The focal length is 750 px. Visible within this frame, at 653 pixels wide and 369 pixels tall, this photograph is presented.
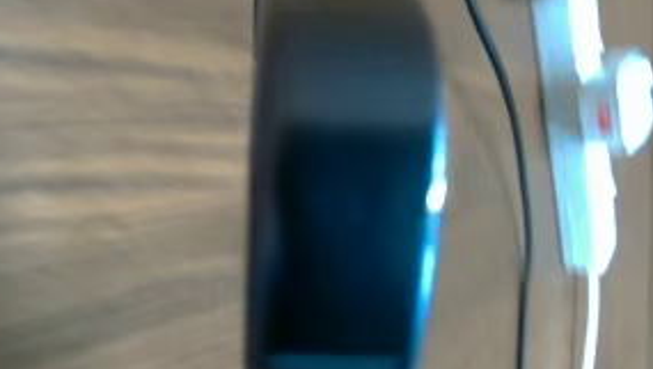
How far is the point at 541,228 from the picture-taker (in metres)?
0.53

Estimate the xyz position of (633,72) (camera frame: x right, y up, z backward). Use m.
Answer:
(0.193, 0.070, -0.498)

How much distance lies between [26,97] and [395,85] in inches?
5.87

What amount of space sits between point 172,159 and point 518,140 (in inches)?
11.53

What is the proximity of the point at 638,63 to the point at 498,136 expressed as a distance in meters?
0.12

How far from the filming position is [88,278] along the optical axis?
191 mm

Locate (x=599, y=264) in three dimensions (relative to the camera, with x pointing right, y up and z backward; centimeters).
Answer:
(20.4, -6.2, -57.6)

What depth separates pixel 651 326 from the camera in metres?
0.90

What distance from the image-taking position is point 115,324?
199mm

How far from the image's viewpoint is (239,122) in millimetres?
246

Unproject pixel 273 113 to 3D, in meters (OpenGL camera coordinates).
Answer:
(-0.004, 0.005, -0.049)

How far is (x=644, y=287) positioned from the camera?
2.884 ft

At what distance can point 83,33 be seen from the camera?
192mm

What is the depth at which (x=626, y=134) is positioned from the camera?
495mm

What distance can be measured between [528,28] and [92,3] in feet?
1.16

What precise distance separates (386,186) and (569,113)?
49.5cm

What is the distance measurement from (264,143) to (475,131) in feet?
1.25

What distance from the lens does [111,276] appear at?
198mm
